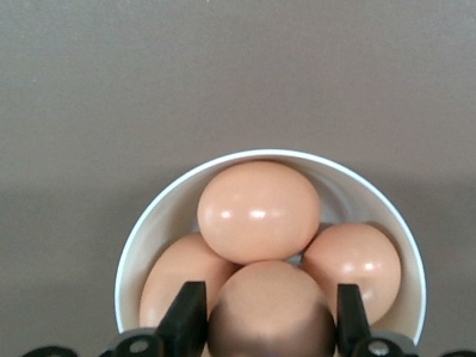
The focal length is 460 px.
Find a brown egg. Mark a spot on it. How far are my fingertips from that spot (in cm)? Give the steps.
Where the fingertips would meet: pixel (271, 308), depth ≈ 16.4 cm
Brown egg: pixel (258, 213), depth ≈ 17.1 cm
Ahead = object depth - fingertip depth = 17.1 - 16.4 = 0.7 cm
Right of the fingertips ≈ -0.5 cm
Down from the fingertips ≈ -3.3 cm
Total distance = √(ahead² + right² + down²) = √(0.7² + (-0.5)² + (-3.3)²) = 3.4 cm
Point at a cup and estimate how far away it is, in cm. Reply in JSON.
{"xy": [351, 198], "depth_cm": 19.9}
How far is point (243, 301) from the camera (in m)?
0.146
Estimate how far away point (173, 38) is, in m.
0.210
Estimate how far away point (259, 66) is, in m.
0.212
